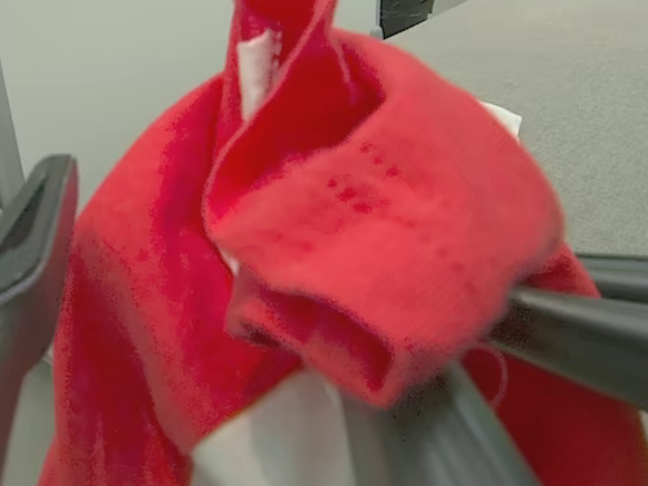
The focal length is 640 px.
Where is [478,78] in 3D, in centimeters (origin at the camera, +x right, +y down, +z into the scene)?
(16.5, -17.9, 73.0)

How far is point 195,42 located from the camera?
0.98 m

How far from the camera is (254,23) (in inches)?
4.38

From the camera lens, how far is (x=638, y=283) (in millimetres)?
153

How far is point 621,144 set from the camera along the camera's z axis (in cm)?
59.8

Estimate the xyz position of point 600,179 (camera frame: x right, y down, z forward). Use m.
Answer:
(0.206, -0.051, 0.546)

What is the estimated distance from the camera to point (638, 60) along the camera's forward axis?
785 millimetres

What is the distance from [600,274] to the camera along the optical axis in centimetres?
15.5

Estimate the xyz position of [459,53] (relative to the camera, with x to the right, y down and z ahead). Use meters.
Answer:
(0.163, -0.230, 0.809)

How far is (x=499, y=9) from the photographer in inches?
39.06

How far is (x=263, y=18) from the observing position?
0.369 feet

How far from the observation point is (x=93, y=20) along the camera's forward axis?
2.616 feet
